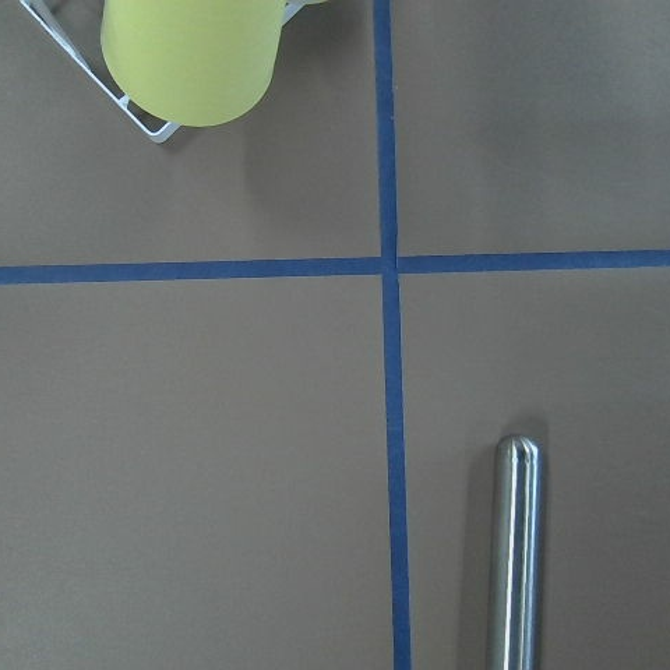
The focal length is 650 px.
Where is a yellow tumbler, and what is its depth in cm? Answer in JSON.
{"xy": [193, 62], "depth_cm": 24.4}
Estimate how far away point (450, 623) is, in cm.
36.8
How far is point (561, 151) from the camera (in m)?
0.370
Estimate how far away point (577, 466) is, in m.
0.370
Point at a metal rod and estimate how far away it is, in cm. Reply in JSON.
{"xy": [512, 564], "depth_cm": 35.3}
